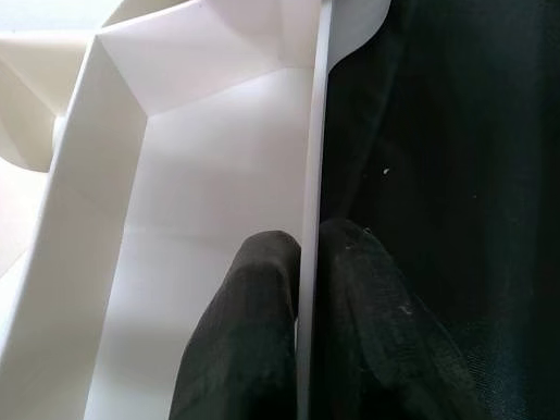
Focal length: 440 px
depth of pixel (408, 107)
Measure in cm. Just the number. 14.8
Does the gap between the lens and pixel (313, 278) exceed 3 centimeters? Yes
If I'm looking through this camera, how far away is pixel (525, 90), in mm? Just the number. 146
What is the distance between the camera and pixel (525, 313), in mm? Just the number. 114
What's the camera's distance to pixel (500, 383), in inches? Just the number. 4.2
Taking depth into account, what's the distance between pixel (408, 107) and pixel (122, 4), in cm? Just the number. 10.8
